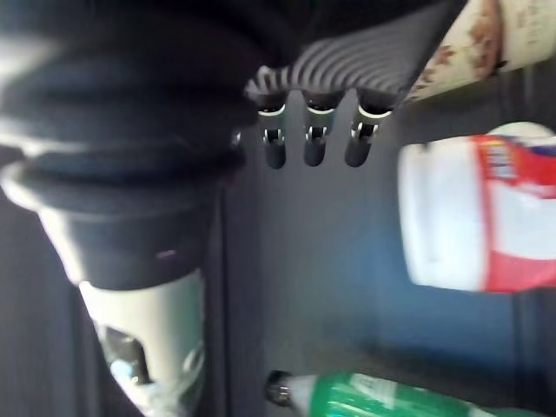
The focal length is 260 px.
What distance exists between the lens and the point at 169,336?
7.8 cm

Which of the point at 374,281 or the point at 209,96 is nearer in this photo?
the point at 209,96

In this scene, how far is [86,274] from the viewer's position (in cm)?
6.2

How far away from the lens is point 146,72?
0.138 ft

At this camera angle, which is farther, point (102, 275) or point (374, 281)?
point (374, 281)

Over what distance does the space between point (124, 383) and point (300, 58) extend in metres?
0.105

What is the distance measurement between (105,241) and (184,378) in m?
0.061

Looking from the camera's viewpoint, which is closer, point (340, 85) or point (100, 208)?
point (100, 208)

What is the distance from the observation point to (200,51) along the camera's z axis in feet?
0.144

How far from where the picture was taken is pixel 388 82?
0.076 m

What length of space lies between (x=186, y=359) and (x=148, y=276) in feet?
0.123

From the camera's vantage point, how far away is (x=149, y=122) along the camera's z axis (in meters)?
0.046

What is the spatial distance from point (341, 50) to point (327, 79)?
0.010 m

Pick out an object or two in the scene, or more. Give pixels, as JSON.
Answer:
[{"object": "jar", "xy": [477, 214]}]

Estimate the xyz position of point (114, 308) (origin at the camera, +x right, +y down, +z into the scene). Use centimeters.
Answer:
(-4.2, 2.4, 7.0)

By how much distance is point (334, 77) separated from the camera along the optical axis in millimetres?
70

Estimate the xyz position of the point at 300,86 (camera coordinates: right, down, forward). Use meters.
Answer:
(0.008, -0.038, 0.075)

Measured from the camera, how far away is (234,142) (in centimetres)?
6.2
